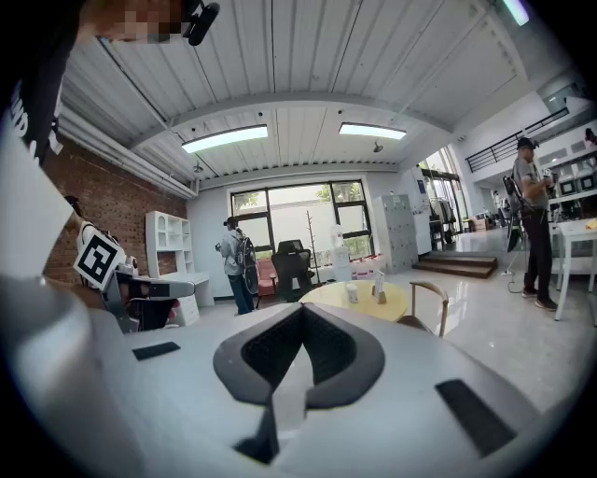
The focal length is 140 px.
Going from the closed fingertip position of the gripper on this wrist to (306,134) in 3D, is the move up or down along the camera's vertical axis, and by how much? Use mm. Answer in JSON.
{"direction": "up", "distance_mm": 1839}

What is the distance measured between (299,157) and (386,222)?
249.7cm

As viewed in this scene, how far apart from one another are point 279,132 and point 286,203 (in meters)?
1.81

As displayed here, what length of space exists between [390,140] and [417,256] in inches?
112.93

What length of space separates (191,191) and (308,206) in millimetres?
2907

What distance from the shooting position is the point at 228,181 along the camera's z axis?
310.2 cm

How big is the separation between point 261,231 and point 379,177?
359.7 centimetres

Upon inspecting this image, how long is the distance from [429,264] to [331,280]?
92.18 inches

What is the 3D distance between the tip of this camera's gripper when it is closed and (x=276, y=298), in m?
2.98

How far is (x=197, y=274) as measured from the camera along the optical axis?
2.54 metres

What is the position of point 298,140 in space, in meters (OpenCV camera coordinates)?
(-0.095, -1.754, 2.362)

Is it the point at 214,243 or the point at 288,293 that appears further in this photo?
the point at 214,243

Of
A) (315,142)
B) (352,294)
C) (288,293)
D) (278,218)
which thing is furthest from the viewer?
(278,218)

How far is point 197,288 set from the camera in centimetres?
259.2

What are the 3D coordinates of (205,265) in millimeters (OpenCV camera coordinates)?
(-2346, 767, 2953)

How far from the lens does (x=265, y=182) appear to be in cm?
327.9

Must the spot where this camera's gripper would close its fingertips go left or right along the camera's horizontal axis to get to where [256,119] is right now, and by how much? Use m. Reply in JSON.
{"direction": "left", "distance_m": 0.690}

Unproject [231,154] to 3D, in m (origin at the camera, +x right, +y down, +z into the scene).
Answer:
(-1.417, -1.578, 2.407)

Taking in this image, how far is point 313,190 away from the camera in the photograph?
3722 mm

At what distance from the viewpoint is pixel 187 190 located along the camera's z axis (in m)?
2.54

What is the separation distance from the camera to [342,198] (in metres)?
3.79

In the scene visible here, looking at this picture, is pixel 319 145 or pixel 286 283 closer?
pixel 286 283

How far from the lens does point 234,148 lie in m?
2.26

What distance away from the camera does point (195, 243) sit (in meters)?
2.97

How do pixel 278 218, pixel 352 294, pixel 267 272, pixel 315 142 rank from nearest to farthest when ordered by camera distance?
pixel 352 294
pixel 315 142
pixel 267 272
pixel 278 218

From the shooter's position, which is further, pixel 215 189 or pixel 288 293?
pixel 215 189

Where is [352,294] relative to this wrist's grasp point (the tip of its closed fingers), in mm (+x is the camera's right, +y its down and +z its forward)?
(258, 258, 560)
